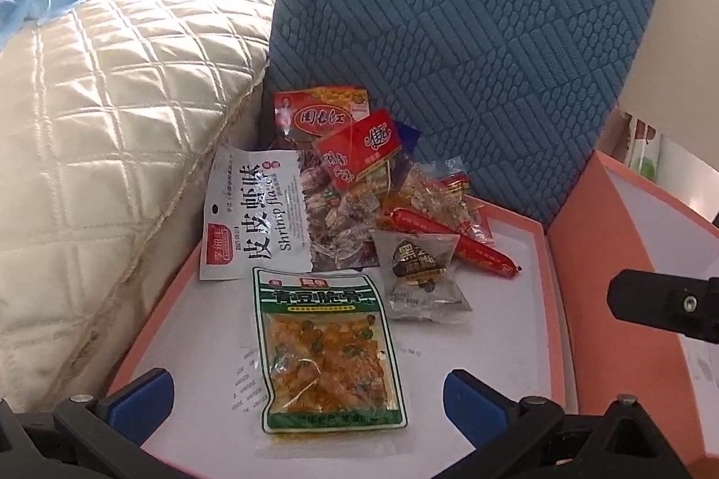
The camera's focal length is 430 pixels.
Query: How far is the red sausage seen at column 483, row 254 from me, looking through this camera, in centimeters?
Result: 38.2 centimeters
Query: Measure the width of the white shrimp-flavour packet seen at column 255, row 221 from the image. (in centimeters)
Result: 9.0 centimeters
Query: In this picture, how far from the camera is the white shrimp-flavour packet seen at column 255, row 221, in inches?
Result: 14.3 inches
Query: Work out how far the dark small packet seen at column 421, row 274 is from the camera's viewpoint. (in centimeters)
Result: 34.8 centimeters
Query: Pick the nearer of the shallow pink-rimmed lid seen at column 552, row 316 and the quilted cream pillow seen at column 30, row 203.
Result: The quilted cream pillow
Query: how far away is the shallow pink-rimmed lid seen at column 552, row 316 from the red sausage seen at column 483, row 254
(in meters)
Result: 0.089 meters
